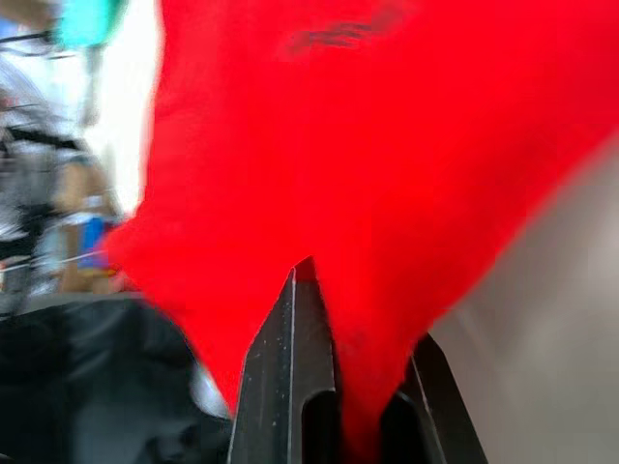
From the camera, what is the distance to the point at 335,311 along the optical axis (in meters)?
0.07

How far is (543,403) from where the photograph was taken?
0.08 metres

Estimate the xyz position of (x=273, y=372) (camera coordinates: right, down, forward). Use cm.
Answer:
(-0.6, 2.2, 5.9)

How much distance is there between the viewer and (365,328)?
2.49 inches

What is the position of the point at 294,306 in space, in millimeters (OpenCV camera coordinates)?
(-3, 13, 67)

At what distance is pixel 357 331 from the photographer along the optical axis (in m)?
0.06

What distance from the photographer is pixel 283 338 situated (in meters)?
0.06

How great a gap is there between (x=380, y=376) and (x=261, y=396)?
0.02m

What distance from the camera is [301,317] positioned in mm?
65

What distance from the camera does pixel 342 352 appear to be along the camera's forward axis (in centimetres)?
6.2

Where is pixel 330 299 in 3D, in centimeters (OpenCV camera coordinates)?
(0.4, 1.2, 6.7)

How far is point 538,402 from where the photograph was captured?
8.1 cm

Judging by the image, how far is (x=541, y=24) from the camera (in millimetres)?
85
